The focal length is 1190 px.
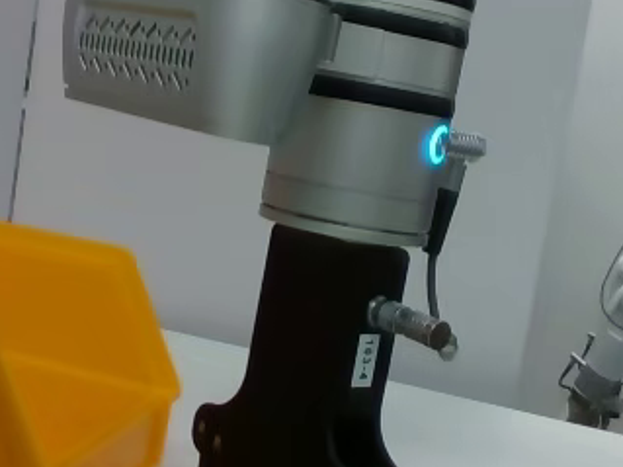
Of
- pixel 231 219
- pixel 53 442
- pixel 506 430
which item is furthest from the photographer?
pixel 231 219

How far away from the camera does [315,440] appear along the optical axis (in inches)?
14.81

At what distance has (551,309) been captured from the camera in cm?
250.1

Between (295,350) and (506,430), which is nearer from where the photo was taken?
(295,350)

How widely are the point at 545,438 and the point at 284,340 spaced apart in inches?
17.08

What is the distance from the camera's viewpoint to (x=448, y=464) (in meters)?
0.694

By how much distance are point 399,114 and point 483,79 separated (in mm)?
498

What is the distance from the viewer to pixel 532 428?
78.4cm

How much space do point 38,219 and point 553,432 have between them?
1.343 ft

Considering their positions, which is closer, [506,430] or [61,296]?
[61,296]

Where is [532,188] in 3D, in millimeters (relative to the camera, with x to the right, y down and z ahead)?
(155, -32, 849)

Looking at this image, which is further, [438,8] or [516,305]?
[516,305]

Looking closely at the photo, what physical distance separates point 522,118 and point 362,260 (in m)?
0.501

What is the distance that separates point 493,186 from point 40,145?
33.9 centimetres

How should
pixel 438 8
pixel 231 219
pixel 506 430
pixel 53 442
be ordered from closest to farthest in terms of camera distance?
pixel 438 8 < pixel 53 442 < pixel 506 430 < pixel 231 219

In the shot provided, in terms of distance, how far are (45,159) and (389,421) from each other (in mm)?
337

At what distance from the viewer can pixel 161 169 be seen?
2.903 ft

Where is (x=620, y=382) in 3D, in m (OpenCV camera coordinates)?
(0.526, 0.254, 2.084)

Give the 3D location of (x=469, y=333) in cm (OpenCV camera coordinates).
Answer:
(11.4, 7.2, 87.2)

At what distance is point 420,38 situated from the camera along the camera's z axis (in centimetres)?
35.6

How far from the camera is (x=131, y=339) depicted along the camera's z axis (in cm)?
54.3

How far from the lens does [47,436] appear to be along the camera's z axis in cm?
54.1

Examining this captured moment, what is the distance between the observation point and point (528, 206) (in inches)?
33.52
